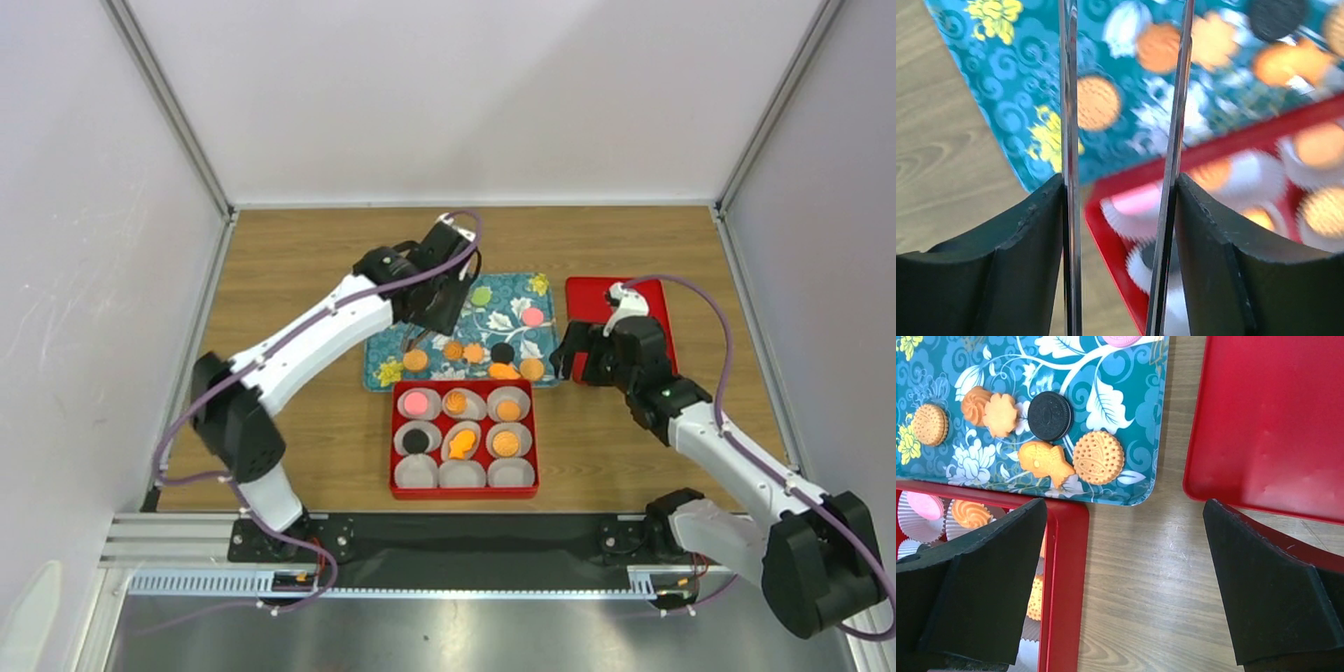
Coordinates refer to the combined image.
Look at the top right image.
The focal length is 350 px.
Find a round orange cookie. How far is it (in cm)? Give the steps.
Location: (1099, 102)
Opposite edges: (1098, 76), (1098, 130)
Size in the image = 130 − 76 = 54 px
True size ≈ 4.8 cm
Depth = focal length × true size ÷ size in the image = 350 × 4.8 ÷ 54 = 31.1 cm
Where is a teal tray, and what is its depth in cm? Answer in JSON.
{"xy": [951, 21], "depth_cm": 31.3}
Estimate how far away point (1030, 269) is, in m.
0.09
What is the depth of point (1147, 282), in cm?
34.6
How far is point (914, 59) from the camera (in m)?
0.33
